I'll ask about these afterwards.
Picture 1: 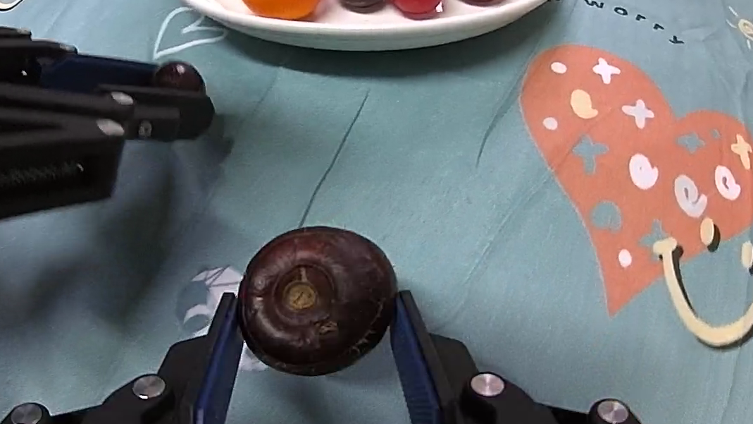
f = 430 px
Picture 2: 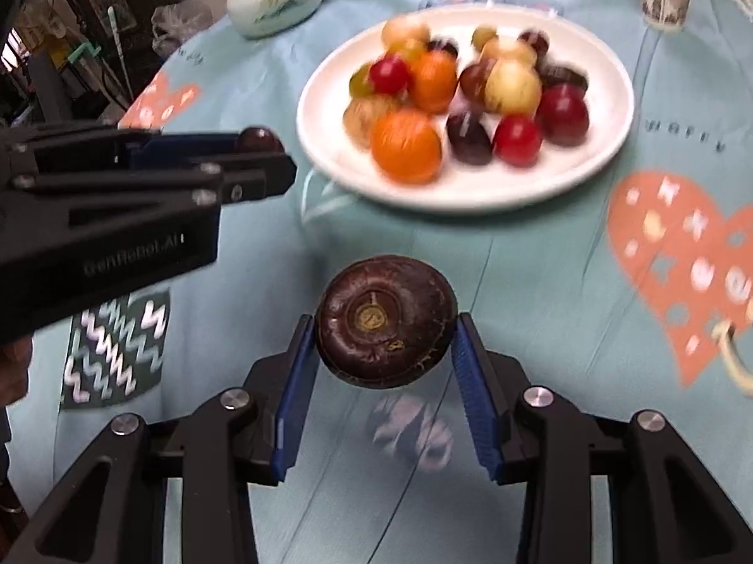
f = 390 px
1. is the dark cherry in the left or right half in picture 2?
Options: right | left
left
